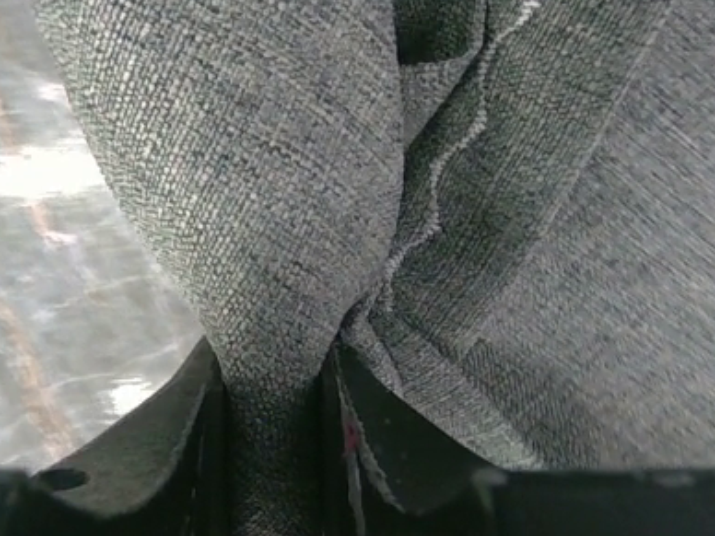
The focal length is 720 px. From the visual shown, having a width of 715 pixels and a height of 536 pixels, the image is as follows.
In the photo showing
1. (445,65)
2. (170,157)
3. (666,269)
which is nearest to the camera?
(170,157)

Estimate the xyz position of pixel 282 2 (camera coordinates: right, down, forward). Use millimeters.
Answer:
(-10, -35, 92)

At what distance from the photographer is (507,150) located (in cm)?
13.3

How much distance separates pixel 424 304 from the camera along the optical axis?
0.481ft

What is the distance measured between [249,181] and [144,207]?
0.055 ft

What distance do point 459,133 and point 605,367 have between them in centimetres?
6.2

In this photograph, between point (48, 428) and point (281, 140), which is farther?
point (48, 428)

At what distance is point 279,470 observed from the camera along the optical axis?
11.6 centimetres

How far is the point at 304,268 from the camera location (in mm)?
106

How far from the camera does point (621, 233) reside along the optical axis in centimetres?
14.5

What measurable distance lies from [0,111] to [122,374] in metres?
0.07

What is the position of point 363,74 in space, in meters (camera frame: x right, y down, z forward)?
(0.001, -0.027, 0.101)

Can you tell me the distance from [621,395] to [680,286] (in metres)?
0.03

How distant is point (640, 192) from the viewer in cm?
14.1

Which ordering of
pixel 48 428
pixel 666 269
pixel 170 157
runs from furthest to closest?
pixel 48 428, pixel 666 269, pixel 170 157

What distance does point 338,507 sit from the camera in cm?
10.9

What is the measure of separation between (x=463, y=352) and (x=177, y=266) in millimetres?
70

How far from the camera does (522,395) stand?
0.522ft

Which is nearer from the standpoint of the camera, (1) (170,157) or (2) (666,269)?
(1) (170,157)

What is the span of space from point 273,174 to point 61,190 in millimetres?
70

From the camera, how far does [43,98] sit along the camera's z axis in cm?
13.8

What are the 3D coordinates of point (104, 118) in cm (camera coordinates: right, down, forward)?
(-3.5, -2.1, 9.6)

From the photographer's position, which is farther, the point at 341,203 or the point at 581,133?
the point at 581,133
